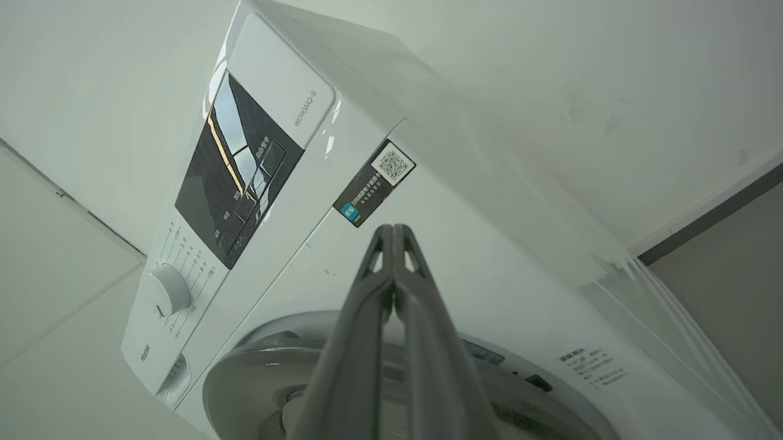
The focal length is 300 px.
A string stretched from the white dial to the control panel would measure 17.0 cm.
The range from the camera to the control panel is 23.5 cm.
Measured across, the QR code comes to 2.1 cm.
